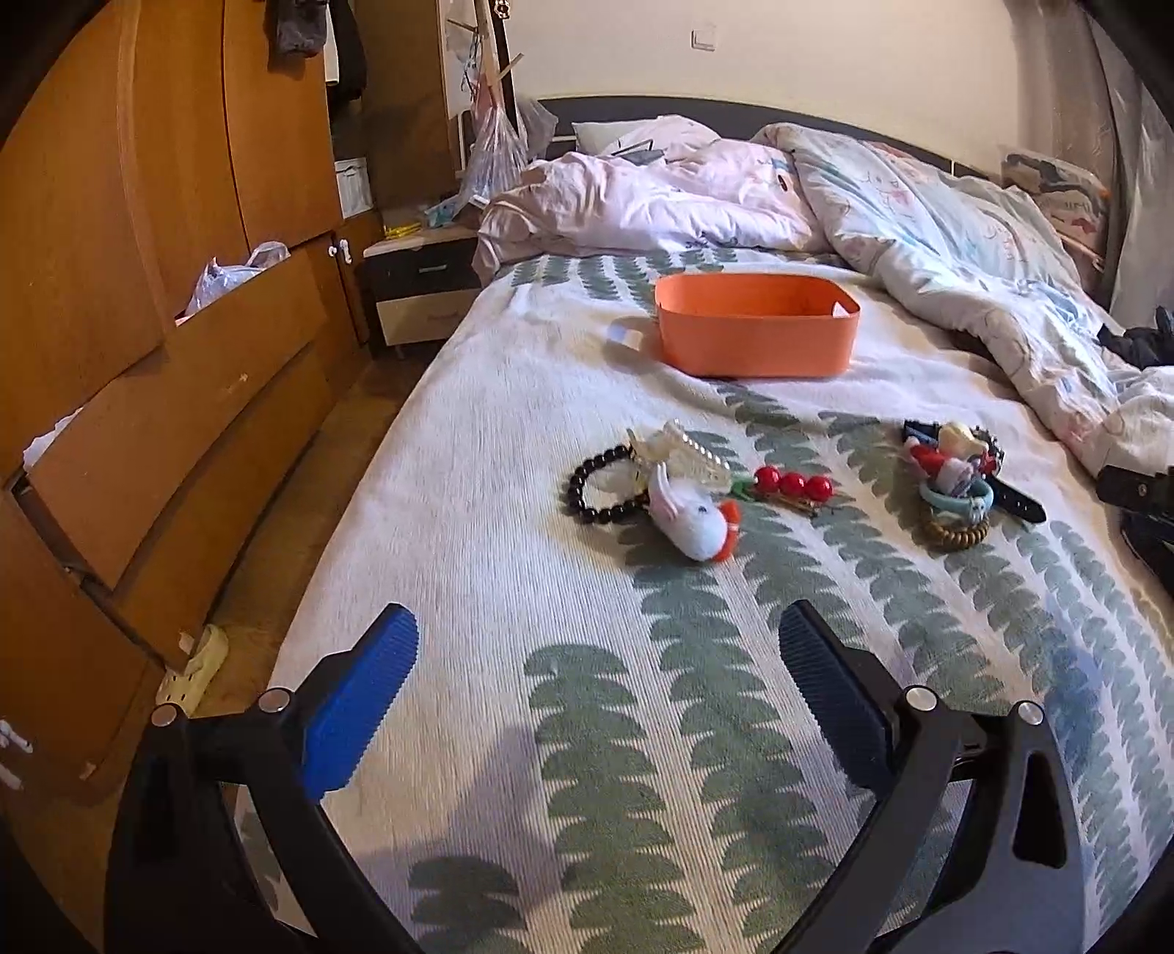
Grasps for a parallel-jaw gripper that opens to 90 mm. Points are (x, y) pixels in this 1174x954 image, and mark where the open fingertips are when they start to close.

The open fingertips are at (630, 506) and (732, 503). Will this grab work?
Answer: Yes

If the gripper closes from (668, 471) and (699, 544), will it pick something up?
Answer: No

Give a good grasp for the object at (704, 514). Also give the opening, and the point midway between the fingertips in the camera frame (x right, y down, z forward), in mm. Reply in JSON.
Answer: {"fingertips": [[624, 503], [732, 495]], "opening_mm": 66, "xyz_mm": [52, 12, 260]}

